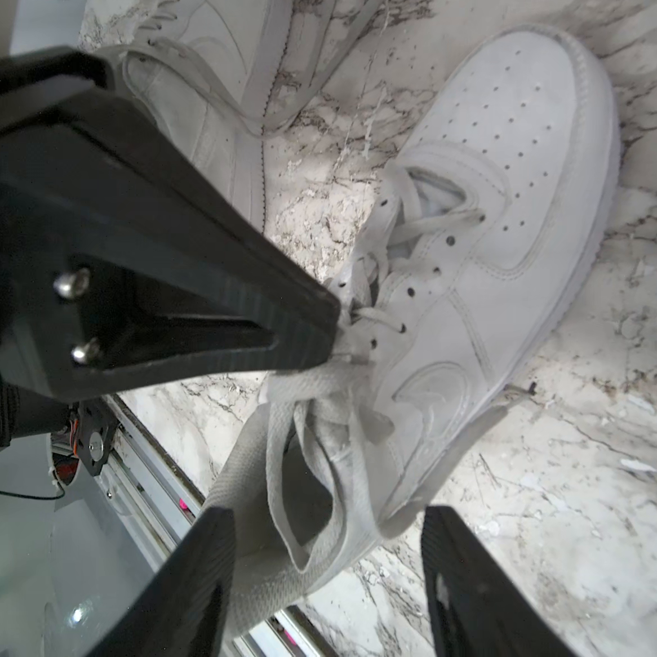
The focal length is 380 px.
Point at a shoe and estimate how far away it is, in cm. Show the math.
Position in the image: (456, 287)
Endpoints: (265, 617), (584, 47)
Size in the image = sqrt((584 - 265)^2 + (617 - 47)^2) = 653 px
Physical size: about 24.8 cm
Depth = focal length * physical size / size in the image = 380 * 24.8 / 653 = 14.4 cm
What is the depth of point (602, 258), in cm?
17.9
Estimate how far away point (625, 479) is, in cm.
17.0
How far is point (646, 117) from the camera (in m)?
0.172
